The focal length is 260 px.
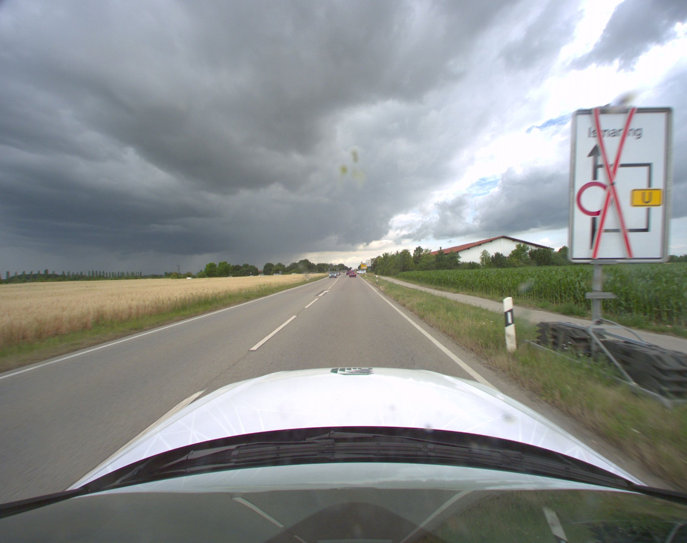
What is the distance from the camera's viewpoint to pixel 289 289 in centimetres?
2554

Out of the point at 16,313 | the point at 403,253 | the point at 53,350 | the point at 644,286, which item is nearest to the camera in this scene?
the point at 53,350

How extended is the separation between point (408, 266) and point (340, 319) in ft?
182

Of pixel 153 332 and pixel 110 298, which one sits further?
pixel 110 298

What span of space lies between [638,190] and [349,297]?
12443 mm

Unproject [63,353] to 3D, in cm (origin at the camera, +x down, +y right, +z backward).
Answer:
(176, -606, -547)

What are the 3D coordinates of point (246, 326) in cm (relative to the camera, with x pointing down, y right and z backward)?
(166, -304, -765)

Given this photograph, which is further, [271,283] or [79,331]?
[271,283]

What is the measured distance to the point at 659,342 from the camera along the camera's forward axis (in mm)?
5676

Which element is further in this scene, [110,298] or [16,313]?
[110,298]

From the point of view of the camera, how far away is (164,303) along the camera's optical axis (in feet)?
36.0

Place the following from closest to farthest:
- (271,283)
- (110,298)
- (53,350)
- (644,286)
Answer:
(53,350) < (644,286) < (110,298) < (271,283)

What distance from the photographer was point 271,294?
1996 cm

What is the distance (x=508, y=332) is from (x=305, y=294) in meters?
14.7

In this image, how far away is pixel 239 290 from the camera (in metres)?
18.5

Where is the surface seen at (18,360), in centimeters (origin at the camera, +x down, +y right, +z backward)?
(170, -630, -492)

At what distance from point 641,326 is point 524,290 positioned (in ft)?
22.4

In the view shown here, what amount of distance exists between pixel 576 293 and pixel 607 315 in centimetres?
240

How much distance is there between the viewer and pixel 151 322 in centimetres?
851

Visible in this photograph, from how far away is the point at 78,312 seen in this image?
787cm

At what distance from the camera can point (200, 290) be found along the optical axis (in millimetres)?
15110

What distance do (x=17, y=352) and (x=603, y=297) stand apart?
17273mm

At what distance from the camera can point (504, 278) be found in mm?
15826
